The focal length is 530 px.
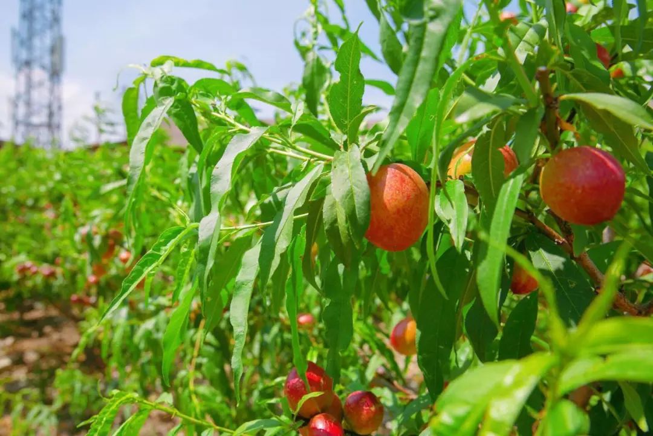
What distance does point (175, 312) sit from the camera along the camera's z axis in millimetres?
703

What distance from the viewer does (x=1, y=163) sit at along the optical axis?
14.9 feet

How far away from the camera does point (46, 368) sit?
11.0 ft

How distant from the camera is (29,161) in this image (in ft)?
14.3

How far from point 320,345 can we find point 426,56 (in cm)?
128

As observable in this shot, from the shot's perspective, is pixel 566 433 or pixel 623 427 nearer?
pixel 566 433

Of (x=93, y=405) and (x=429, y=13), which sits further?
(x=93, y=405)

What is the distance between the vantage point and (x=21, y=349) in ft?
11.9

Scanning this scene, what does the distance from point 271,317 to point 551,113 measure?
3.83 ft

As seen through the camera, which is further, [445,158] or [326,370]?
[326,370]

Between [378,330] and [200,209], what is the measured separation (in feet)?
2.95

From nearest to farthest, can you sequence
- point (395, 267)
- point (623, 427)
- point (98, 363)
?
1. point (623, 427)
2. point (395, 267)
3. point (98, 363)

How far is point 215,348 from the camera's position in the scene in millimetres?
1636

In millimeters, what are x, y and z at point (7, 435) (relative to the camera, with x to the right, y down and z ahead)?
(-1656, 1126, 2744)

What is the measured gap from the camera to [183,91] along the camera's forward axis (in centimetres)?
78

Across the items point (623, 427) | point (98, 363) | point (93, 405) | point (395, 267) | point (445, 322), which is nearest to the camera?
point (445, 322)

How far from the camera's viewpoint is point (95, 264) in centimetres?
225

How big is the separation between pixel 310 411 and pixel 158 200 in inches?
40.9

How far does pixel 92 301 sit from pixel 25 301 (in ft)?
5.41

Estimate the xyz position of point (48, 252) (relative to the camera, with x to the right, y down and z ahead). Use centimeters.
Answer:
(-175, 21, 332)

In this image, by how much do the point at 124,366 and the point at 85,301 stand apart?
4.49ft

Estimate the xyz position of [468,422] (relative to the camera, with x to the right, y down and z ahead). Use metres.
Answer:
(0.07, 0.10, 0.27)

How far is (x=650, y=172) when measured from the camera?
591 mm
